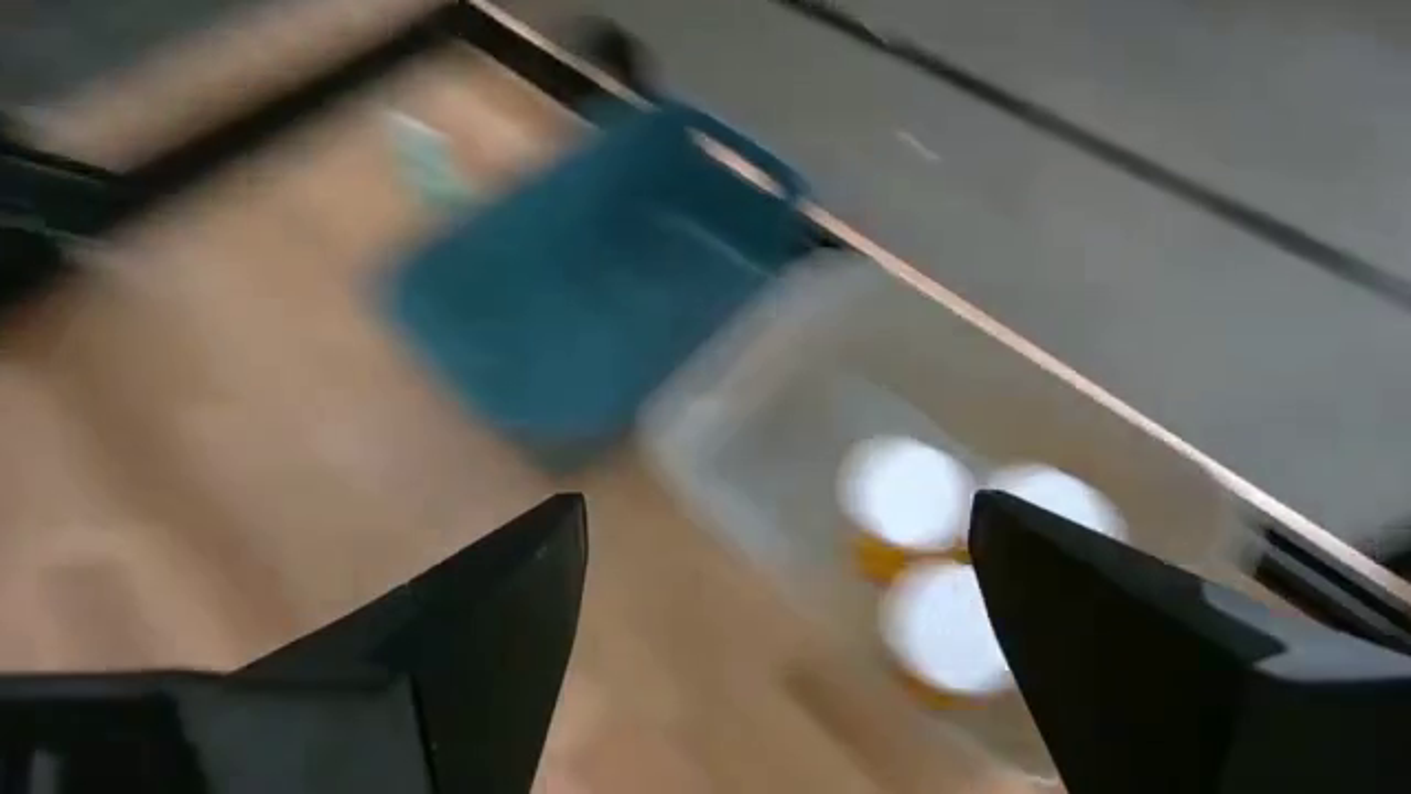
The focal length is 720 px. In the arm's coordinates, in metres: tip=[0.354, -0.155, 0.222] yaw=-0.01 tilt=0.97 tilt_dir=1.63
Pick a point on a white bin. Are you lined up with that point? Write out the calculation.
White bin: pixel (845, 365)
Where the gripper would land if lowered vertically: (799, 751)
Offset right in the picture: about 0.034 m
Offset up in the picture: about 0.184 m
Picture right, in the arm's axes = (cos(yaw), sin(yaw)) = (cos(-0.01), sin(-0.01)) = (1.000, -0.010)
Picture up, in the arm's axes = (-sin(yaw), cos(yaw)) = (0.010, 1.000)
Move = offset right * picture right + offset up * picture up = 0.034 * (1.000, -0.010) + 0.184 * (0.010, 1.000) = (0.036, 0.184) m
New position = tip + move = (0.354, -0.155) + (0.036, 0.184) = (0.390, 0.029) m
Distance to move = sqrt(0.036^2 + 0.184^2) = 0.187 m
Lined up (within 0.02 m)? 0.187 >= 0.02, so no
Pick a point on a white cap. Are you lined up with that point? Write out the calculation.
White cap: pixel (905, 484)
Where the gripper would land if lowered vertically: (799, 751)
Offset right in the picture: about 0.046 m
Offset up in the picture: about 0.085 m
Picture right, in the arm's axes = (cos(yaw), sin(yaw)) = (cos(-0.01), sin(-0.01)) = (1.000, -0.010)
Picture up, in the arm's axes = (-sin(yaw), cos(yaw)) = (0.010, 1.000)
Move = offset right * picture right + offset up * picture up = 0.046 * (1.000, -0.010) + 0.085 * (0.010, 1.000) = (0.047, 0.085) m
New position = tip + move = (0.354, -0.155) + (0.047, 0.085) = (0.401, -0.070) m
Distance to move = sqrt(0.047^2 + 0.085^2) = 0.097 m
Lined up (within 0.02 m)? 0.097 >= 0.02, so no
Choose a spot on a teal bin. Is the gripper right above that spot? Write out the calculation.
Teal bin: pixel (556, 301)
Where the gripper would land if lowered vertically: (799, 751)
Offset right in the picture: about -0.129 m
Offset up in the picture: about 0.239 m
Picture right, in the arm's axes = (cos(yaw), sin(yaw)) = (cos(-0.01), sin(-0.01)) = (1.000, -0.010)
Picture up, in the arm's axes = (-sin(yaw), cos(yaw)) = (0.010, 1.000)
Move = offset right * picture right + offset up * picture up = -0.129 * (1.000, -0.010) + 0.239 * (0.010, 1.000) = (-0.127, 0.240) m
New position = tip + move = (0.354, -0.155) + (-0.127, 0.240) = (0.227, 0.085) m
Distance to move = sqrt((-0.127)^2 + 0.240^2) = 0.272 m
Lined up (within 0.02 m)? 0.272 >= 0.02, so no
